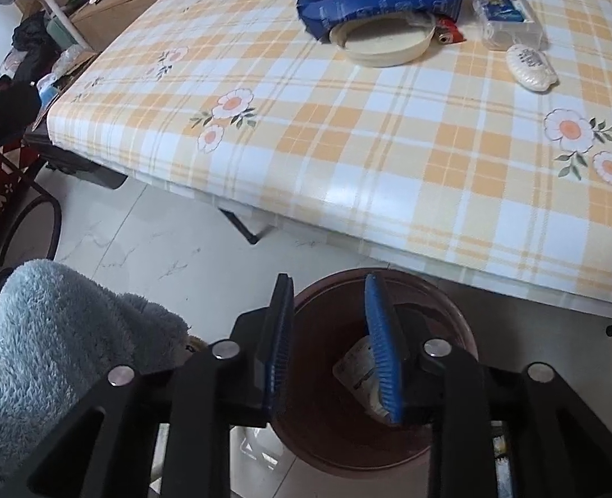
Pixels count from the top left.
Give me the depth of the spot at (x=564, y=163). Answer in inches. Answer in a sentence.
Looking through the camera, the spot at (x=564, y=163) is about 6.5 inches away.
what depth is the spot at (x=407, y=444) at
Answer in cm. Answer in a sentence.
The spot at (x=407, y=444) is at a depth of 42.3 centimetres.
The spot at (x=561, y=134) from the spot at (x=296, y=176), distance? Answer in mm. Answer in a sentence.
As the crow flies, the spot at (x=561, y=134) to the spot at (x=296, y=176) is 185 millimetres.
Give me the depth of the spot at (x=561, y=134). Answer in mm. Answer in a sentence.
Looking through the camera, the spot at (x=561, y=134) is about 173 millimetres away.
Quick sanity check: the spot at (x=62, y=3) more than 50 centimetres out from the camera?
yes
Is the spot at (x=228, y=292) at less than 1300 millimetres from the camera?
yes
